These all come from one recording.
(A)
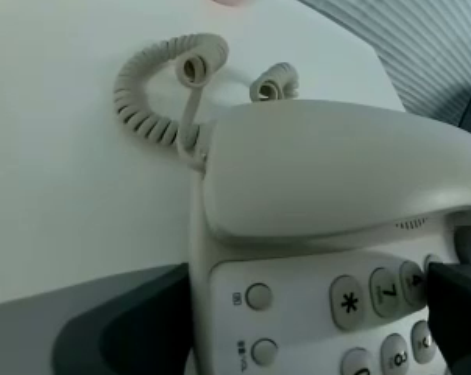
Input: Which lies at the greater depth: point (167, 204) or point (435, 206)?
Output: point (167, 204)
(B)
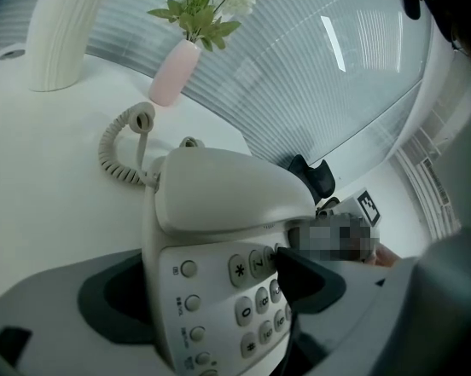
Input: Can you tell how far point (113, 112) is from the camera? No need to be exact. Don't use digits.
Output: one hundred sixteen millimetres
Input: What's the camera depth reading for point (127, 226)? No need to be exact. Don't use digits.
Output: eighty-six millimetres
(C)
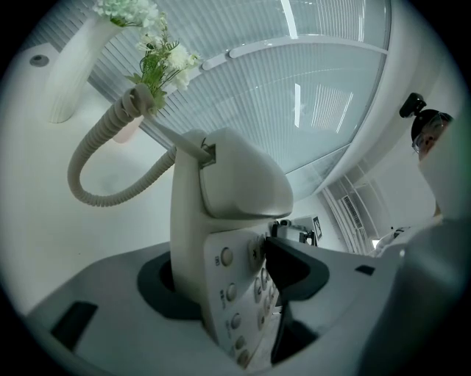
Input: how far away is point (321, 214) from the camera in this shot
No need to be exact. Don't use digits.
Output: two thousand six hundred sixty-seven millimetres
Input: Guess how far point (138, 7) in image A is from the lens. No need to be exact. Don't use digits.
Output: one hundred seventy-three millimetres
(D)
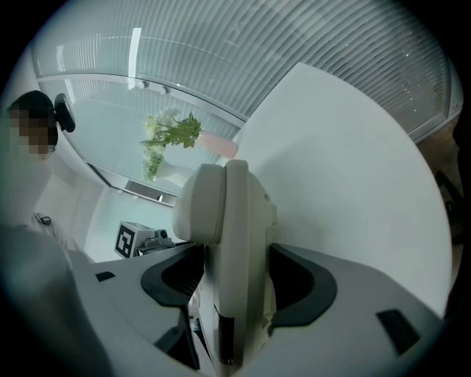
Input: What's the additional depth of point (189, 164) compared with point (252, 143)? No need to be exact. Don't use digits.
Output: three hundred fifty-nine millimetres
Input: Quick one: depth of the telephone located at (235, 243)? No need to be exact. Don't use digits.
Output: sixty-nine millimetres
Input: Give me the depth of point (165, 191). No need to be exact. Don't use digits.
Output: one thousand seventy-five millimetres
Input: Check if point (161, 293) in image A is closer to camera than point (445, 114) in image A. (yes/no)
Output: yes
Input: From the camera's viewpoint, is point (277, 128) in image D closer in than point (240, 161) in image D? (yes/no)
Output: no
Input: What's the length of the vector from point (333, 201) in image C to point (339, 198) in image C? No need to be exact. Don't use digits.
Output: two hundred sixty-eight millimetres
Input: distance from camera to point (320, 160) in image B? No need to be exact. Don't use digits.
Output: nine hundred ninety-two millimetres
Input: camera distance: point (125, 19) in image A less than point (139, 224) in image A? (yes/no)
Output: no
